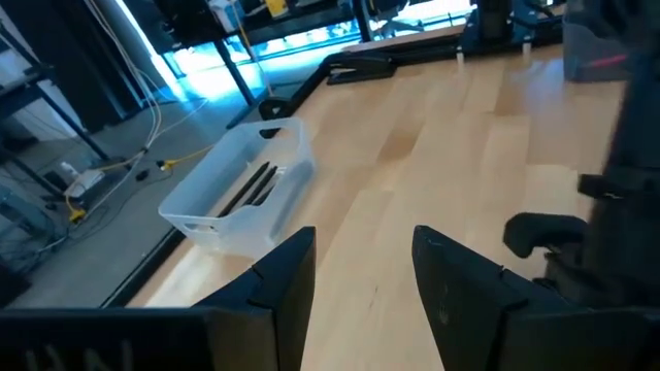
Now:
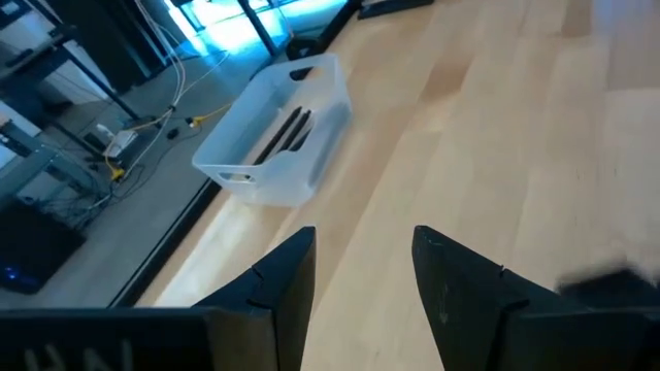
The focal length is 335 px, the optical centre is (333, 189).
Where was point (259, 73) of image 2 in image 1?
[232, 128]
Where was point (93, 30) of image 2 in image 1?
[71, 71]
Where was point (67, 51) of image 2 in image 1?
[40, 89]
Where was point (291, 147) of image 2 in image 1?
[254, 202]
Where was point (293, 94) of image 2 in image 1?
[262, 150]
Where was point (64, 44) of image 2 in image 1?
[38, 83]
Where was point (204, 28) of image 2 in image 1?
[185, 75]
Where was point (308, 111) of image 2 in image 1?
[275, 167]
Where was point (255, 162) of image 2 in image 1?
[219, 214]
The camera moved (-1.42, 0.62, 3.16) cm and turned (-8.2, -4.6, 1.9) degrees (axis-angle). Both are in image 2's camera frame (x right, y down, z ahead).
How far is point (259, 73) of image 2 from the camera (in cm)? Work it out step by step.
In image 1: (232, 128)
Lens distortion: small
Without the rotation = (232, 128) rotated by (8.2, 4.6, -1.9) degrees = (255, 82)
Shift in y = 82 − 73 = 9 px, too small to triangulate
Depth ≈ 47.8 cm
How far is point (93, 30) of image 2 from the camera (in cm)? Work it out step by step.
In image 1: (71, 71)
Lens distortion: small
Without the rotation = (71, 71) rotated by (8.2, 4.6, -1.9) degrees = (94, 31)
Shift in x = 94 − 93 = 1 px, too small to triangulate
Depth ≈ 345.1 cm
